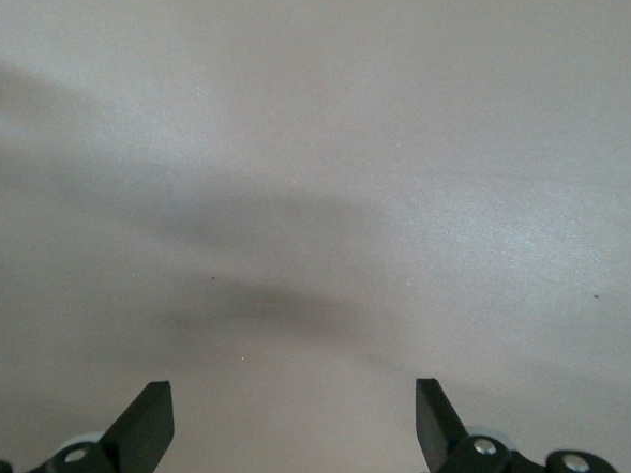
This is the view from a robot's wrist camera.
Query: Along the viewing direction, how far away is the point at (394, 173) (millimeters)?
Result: 264mm
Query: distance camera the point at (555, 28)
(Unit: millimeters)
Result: 248mm
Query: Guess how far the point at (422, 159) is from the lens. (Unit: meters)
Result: 0.262m
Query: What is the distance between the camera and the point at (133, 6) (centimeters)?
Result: 27.8cm
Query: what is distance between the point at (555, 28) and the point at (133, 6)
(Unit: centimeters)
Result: 27.2cm
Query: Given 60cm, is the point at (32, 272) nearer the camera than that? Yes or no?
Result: yes
